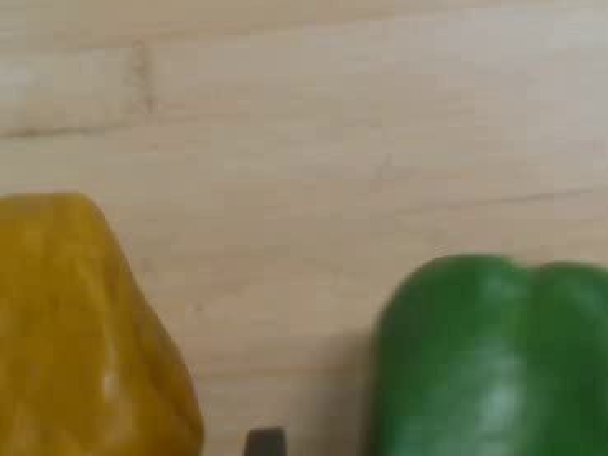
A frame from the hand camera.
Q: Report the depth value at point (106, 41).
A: 28.2 centimeters.
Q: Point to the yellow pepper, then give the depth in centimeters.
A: (38, 376), 20.5 centimeters
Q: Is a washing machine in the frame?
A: No.
